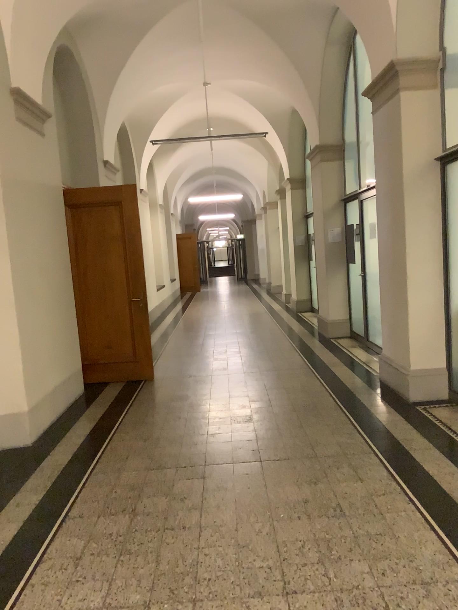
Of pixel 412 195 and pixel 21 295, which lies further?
pixel 412 195

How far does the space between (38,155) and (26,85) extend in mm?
617

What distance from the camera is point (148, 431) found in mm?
4336

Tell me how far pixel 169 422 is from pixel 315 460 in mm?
1509

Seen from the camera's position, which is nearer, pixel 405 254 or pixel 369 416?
pixel 369 416

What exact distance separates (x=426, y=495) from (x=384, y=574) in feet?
2.62

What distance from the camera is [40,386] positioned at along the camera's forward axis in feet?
15.0

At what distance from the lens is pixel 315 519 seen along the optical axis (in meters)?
2.78

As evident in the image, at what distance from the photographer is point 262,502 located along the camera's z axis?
3.00 meters

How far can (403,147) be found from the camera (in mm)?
4555

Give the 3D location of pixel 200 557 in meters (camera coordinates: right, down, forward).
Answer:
(-0.15, 1.26, 2.51)

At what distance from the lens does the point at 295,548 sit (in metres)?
2.53

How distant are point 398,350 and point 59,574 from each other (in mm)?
3478

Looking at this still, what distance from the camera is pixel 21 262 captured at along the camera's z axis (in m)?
4.28

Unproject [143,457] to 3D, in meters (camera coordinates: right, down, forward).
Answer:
(-0.65, 1.15, 3.79)

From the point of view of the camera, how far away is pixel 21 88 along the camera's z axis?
4.50m

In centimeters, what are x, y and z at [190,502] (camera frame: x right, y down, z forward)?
(-24, 120, 306)

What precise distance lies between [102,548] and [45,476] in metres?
1.13

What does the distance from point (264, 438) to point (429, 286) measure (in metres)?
2.07

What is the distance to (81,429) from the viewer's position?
450cm

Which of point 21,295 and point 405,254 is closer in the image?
point 21,295
